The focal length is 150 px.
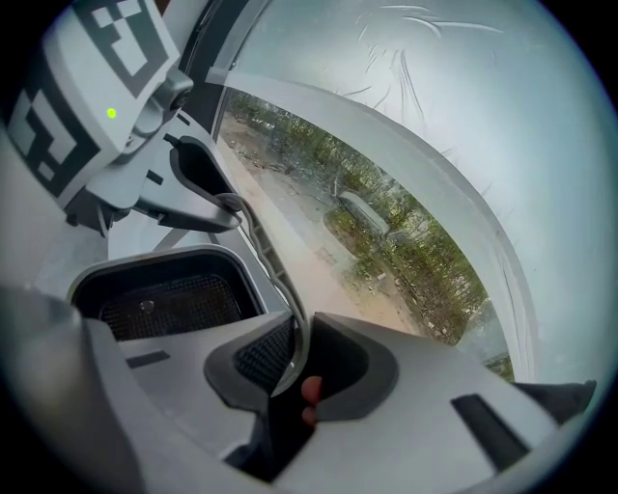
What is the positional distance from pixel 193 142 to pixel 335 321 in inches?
6.66

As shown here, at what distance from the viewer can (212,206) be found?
0.341 ft

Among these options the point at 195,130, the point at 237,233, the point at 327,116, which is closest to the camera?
the point at 195,130

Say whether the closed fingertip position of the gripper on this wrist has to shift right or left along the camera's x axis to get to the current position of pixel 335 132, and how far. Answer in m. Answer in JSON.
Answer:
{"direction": "right", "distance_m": 0.042}

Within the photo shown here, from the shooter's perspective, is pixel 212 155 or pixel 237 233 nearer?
pixel 212 155

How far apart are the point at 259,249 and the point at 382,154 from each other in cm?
15.3

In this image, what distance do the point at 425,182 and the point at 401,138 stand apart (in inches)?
1.99

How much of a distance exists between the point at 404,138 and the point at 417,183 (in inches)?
1.88

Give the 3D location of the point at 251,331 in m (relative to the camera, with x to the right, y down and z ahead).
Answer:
(-0.031, 0.048, 0.070)

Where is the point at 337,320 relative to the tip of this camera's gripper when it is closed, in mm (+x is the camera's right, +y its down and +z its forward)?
(26, -3, -20)

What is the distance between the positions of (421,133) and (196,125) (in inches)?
8.01

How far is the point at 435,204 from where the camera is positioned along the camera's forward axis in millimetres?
112

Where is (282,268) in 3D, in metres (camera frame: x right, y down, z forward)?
(-0.018, 0.018, 0.105)

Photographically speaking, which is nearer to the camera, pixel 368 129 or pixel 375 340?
pixel 375 340

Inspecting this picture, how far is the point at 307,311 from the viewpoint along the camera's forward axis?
98 mm

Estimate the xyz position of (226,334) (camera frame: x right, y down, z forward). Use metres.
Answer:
(-0.042, 0.047, 0.063)

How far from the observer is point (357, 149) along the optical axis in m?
0.14

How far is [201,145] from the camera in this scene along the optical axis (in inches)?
3.59

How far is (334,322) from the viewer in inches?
3.38

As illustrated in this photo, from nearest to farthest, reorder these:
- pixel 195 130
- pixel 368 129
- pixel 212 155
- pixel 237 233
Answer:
pixel 195 130 < pixel 212 155 < pixel 368 129 < pixel 237 233

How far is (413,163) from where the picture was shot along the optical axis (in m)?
0.11

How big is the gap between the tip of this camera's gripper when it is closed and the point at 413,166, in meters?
0.17

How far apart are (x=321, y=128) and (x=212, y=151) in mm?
137

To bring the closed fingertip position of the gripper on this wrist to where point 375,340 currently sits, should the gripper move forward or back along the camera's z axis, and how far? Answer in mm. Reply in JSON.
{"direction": "back", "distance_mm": 45}

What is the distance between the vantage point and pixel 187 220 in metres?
0.09

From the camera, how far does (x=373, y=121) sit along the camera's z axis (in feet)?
0.40
